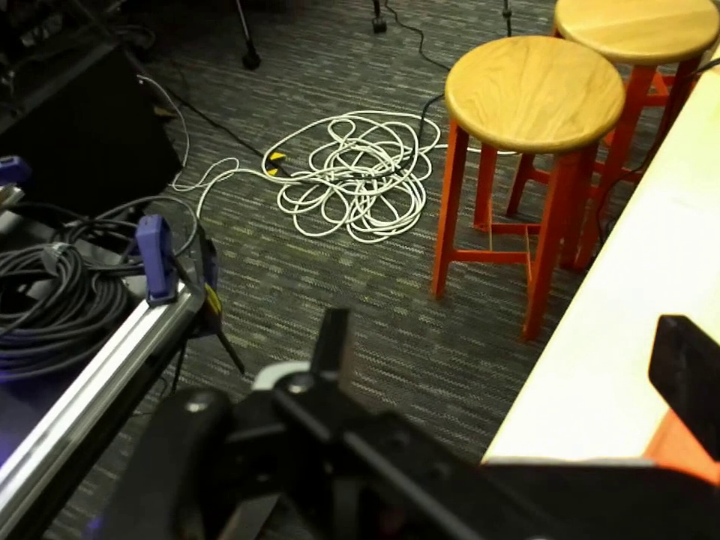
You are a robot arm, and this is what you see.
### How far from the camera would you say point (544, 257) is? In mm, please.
Maybe 1137 mm.

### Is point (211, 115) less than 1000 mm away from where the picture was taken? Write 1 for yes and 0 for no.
0

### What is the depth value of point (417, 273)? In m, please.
Roughly 1.579 m.

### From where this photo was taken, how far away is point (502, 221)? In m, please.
Somewhere near 1.676 m.

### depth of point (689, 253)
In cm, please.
Depth: 39.7 cm.

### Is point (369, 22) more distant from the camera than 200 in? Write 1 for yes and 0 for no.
0

